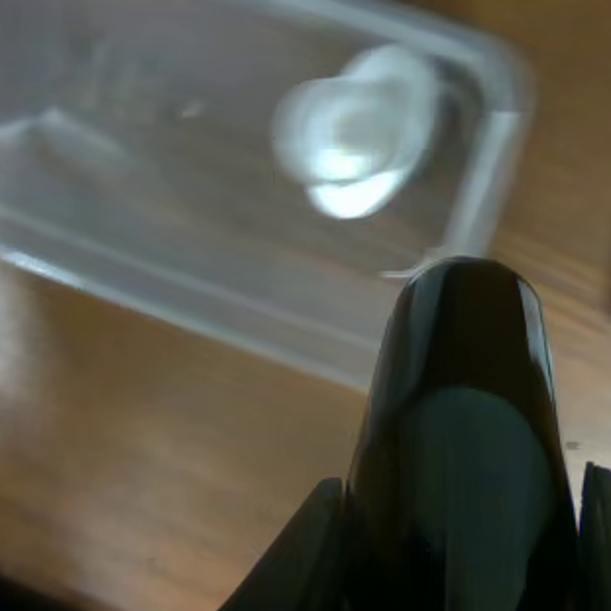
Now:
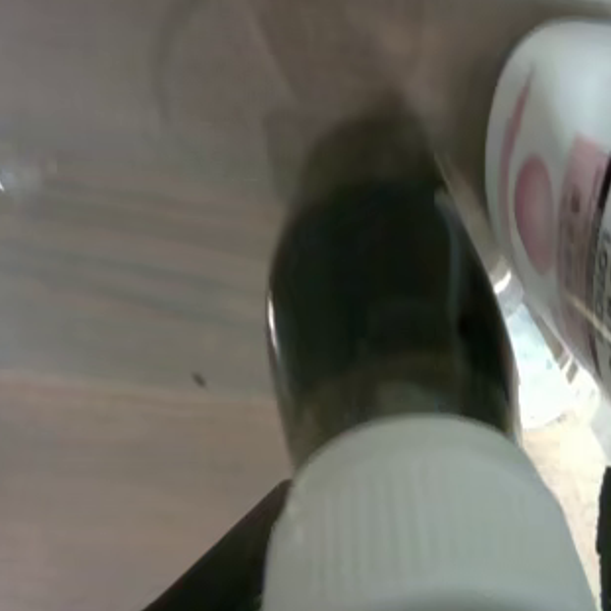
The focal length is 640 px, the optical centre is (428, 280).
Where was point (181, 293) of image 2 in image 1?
[248, 180]
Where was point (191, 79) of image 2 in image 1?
[272, 78]
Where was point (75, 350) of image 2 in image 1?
[194, 201]
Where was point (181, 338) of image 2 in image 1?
[243, 204]
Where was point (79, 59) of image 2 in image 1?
[230, 64]
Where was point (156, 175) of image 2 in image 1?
[249, 119]
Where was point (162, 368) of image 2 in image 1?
[230, 219]
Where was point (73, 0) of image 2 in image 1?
[233, 40]
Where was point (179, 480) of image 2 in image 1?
[224, 288]
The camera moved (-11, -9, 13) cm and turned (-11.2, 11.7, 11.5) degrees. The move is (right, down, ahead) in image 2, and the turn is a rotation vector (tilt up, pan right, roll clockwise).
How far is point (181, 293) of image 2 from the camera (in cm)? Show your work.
Same point in image 1: (248, 180)
Lens distortion: small
Corrected for the turn = (248, 180) rotated by (11.2, -11.7, -11.5) degrees = (50, 90)
Parallax in y = 90 - 293 = -203 px
Pixels from centre = 90 - 280 = -190 px
Depth = (focal length * move down - pixels from centre * move ahead) / parallax = (640 * (-9) - (-190) * 13) / (-203) = (-5760 - (-2470)) / (-203) = -3290 / (-203) = 16.2 cm
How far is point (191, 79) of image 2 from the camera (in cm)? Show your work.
Same point in image 1: (272, 78)
Lens distortion: small
Corrected for the turn = (272, 78) rotated by (11.2, -11.7, -11.5) degrees = (44, -38)
Parallax in x = 44 - 191 = -147 px
Pixels from centre = 44 - 428 = -384 px
Depth = (focal length * move right - pixels from centre * move ahead) / parallax = (640 * (-11) - (-384) * 13) / (-147) = (-7040 - (-4992)) / (-147) = -2048 / (-147) = 13.9 cm
